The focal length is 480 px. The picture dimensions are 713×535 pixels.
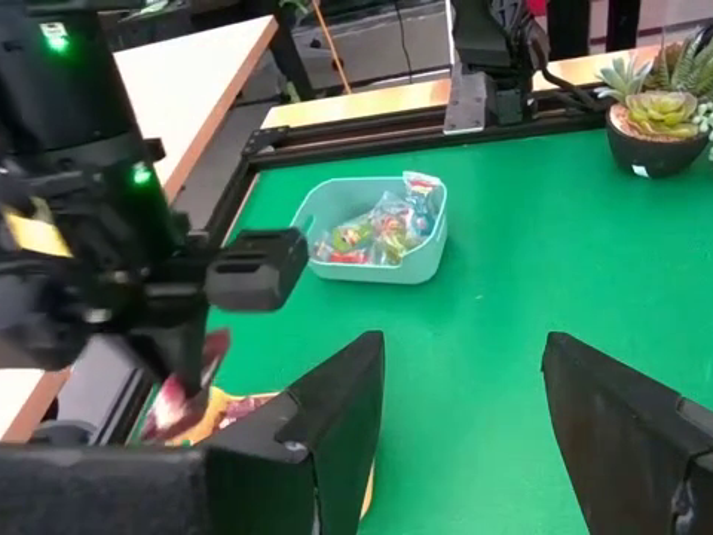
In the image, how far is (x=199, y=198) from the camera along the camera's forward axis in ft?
2.19

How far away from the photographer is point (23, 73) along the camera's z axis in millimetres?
195

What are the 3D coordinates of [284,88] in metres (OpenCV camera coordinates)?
(-0.354, -0.898, 2.467)

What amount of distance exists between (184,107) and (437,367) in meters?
0.73

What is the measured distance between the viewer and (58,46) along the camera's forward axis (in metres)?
0.20

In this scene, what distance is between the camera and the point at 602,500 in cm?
7.3

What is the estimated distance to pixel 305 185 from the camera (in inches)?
25.42

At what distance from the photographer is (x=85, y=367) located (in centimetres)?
54.1

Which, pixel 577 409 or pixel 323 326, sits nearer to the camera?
pixel 577 409

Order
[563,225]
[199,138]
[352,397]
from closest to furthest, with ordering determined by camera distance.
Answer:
[352,397]
[563,225]
[199,138]

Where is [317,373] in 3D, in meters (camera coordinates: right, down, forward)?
(-0.007, 0.018, 0.084)

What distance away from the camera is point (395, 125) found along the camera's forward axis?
664 mm

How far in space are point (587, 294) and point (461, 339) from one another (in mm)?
118

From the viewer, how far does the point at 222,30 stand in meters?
1.14

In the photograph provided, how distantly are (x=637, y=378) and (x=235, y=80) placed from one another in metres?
0.99

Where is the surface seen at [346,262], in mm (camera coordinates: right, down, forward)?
(-9, -5, 502)

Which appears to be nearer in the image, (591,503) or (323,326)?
(591,503)

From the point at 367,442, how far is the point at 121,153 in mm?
189

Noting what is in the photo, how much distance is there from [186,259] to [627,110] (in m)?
0.43

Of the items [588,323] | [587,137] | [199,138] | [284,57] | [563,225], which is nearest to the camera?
[588,323]

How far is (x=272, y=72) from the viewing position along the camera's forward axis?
250.6cm

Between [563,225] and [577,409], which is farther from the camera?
[563,225]

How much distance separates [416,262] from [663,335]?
21.4 centimetres
